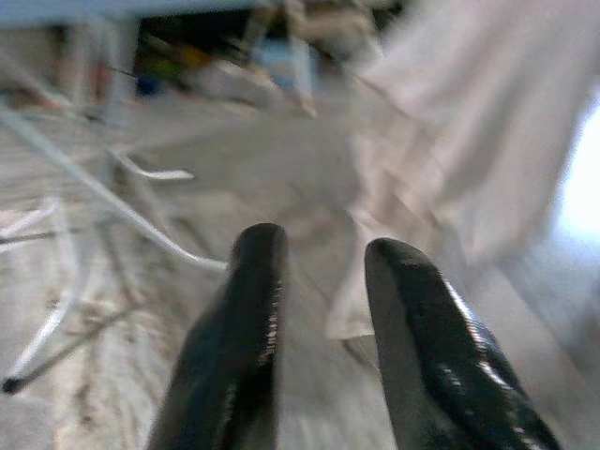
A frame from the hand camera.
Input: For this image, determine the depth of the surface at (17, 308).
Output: 0.905 meters
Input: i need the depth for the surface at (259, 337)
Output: 0.062 meters
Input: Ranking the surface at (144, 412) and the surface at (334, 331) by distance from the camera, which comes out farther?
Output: the surface at (334, 331)
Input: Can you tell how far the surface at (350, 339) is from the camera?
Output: 0.881 meters
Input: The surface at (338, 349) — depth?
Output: 0.864 meters
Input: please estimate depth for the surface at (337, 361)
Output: 0.845 meters
